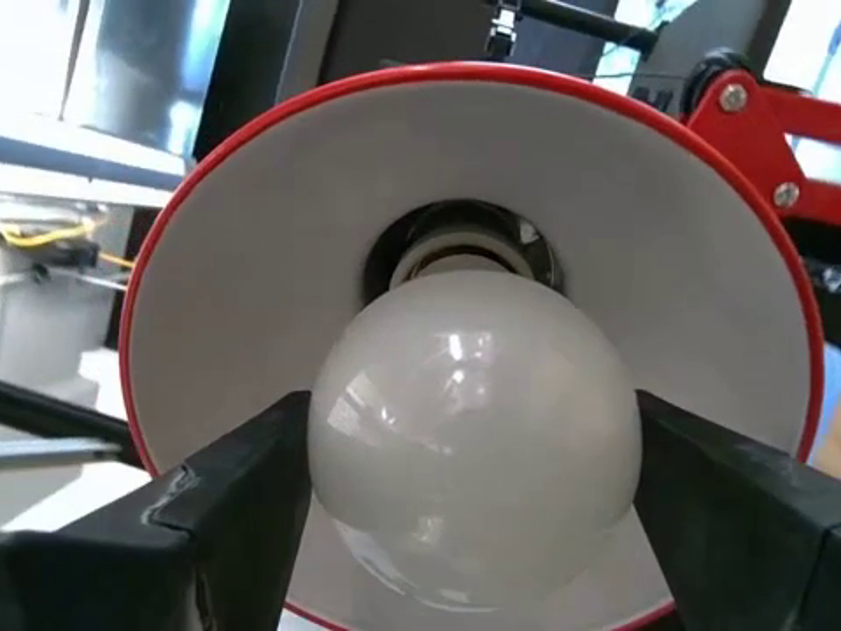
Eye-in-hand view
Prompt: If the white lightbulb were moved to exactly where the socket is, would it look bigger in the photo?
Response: no

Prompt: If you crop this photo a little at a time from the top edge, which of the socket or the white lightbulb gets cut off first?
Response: the socket

